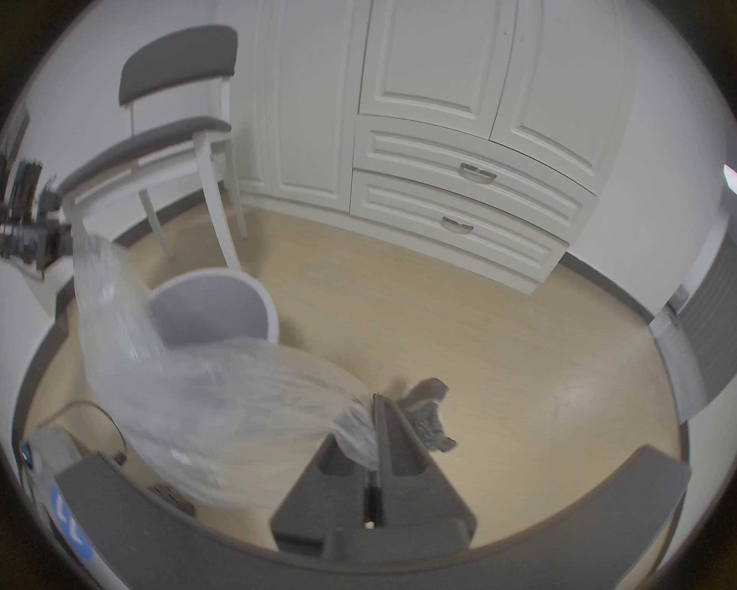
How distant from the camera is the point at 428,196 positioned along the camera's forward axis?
59.5 cm

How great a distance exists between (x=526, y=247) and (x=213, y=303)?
33.11 inches

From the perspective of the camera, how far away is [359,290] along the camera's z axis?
576 mm

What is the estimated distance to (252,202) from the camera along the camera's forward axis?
89.3 centimetres

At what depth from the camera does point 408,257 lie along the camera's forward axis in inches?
28.84

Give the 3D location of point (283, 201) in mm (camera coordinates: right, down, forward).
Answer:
(-398, -437, 830)

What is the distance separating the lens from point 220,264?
0.588 m

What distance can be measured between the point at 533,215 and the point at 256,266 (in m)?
0.897

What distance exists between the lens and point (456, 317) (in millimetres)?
546

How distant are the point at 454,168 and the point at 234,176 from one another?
0.711 m

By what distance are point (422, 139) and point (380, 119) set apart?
142 millimetres

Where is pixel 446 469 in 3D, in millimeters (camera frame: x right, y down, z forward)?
(144, 323, 281)

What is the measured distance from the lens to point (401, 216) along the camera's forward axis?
0.682 metres

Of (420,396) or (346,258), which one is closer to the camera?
(420,396)

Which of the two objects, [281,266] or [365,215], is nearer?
[281,266]

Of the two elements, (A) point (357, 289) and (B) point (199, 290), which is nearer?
(B) point (199, 290)

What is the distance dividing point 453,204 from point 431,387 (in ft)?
1.859

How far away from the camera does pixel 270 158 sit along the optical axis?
68.6 centimetres

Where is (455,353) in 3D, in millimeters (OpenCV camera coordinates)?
(217, 145, 463)

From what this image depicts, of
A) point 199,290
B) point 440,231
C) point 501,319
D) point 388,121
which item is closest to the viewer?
point 199,290

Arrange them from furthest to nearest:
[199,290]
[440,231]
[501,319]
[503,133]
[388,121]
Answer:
1. [440,231]
2. [501,319]
3. [388,121]
4. [503,133]
5. [199,290]

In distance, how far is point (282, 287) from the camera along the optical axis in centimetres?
55.0

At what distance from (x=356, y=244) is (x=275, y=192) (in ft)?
1.550
